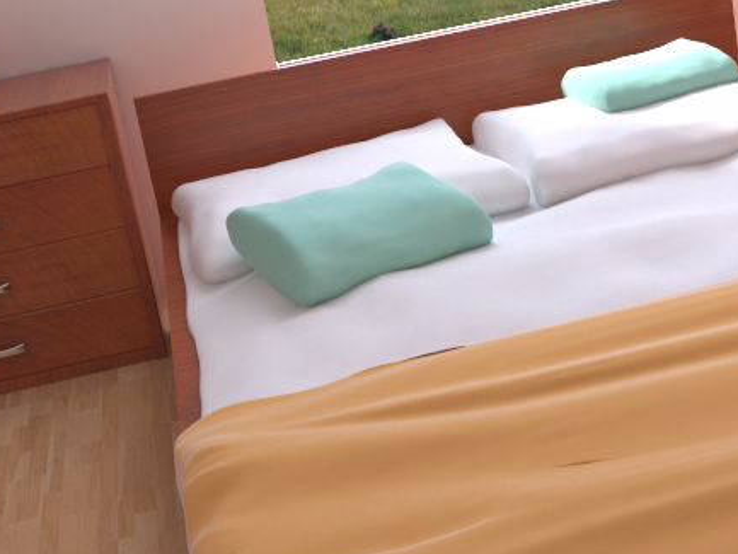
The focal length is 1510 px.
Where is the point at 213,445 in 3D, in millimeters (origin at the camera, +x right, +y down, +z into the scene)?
(-215, 232, 2131)

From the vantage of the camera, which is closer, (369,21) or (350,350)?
(350,350)

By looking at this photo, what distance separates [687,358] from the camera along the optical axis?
216cm

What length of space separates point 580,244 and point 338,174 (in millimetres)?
657

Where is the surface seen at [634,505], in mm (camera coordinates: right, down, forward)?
(316, 269, 1821)

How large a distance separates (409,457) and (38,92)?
1.65 m

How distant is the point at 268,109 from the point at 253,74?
91 mm

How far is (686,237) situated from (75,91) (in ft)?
4.57

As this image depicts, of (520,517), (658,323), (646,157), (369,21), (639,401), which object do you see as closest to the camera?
(520,517)

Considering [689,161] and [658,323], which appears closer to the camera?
[658,323]

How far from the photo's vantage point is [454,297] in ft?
8.48

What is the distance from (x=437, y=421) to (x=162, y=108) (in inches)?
60.4

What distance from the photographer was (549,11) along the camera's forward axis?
382cm

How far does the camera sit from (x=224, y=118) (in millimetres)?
3438

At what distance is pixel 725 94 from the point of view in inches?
124

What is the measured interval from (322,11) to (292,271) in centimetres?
323

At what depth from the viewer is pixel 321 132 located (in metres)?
3.48

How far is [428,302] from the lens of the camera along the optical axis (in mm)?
2584

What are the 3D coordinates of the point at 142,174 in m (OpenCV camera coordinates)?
(-0.56, -0.25, 3.71)

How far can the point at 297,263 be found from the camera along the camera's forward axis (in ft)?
8.72

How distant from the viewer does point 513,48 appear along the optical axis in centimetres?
349

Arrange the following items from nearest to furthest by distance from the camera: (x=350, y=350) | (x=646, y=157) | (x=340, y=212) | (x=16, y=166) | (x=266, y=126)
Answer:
(x=350, y=350) < (x=340, y=212) < (x=646, y=157) < (x=16, y=166) < (x=266, y=126)
